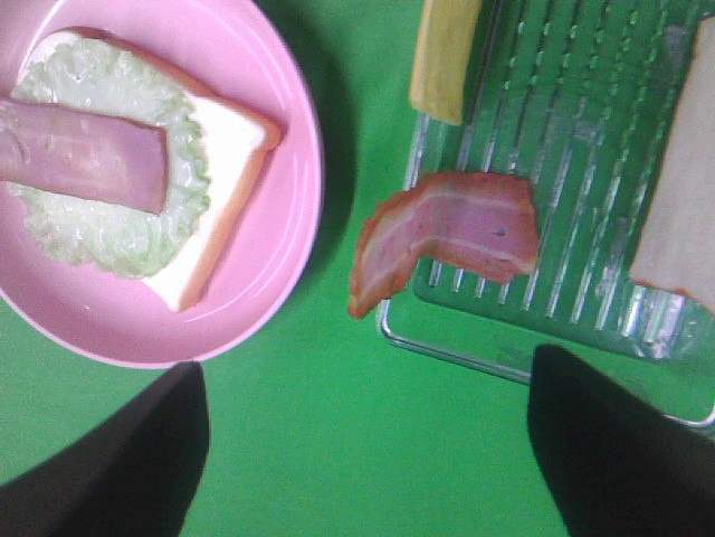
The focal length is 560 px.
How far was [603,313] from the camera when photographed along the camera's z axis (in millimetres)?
255

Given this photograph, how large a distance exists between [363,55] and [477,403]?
6.96 inches

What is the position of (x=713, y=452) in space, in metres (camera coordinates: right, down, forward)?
(0.048, 0.028, 0.077)

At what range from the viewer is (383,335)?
0.28m

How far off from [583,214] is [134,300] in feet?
0.76

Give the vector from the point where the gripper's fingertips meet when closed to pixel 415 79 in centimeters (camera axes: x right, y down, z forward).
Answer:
(1.8, -8.6, 6.1)

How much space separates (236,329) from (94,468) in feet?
0.67

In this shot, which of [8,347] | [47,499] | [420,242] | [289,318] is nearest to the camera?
[47,499]

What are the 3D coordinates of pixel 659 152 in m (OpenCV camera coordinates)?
(0.127, -0.040, 0.238)

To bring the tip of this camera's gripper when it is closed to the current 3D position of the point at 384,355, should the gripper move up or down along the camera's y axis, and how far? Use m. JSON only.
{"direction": "down", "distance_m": 0.023}

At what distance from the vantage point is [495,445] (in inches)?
11.01

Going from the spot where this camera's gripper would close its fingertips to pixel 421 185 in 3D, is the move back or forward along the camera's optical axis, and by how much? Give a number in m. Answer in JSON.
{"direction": "forward", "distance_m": 0.107}

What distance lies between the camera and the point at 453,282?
269mm

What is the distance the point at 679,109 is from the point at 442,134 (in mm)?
95

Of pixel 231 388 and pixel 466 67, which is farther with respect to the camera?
pixel 231 388

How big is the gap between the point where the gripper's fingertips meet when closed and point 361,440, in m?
0.19

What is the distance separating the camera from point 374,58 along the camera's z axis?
0.26m

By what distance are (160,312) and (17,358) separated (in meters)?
0.12

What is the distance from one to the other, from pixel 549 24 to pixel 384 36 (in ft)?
0.23

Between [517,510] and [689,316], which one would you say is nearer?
[689,316]

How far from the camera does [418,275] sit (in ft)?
0.90

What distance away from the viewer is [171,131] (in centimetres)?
26.2

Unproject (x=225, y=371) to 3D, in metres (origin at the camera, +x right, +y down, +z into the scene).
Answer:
(-0.073, 0.068, 0.311)

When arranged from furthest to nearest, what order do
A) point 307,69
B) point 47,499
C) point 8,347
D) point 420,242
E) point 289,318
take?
1. point 8,347
2. point 289,318
3. point 307,69
4. point 420,242
5. point 47,499

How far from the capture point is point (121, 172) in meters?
0.27

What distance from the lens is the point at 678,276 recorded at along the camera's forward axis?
8.13 inches
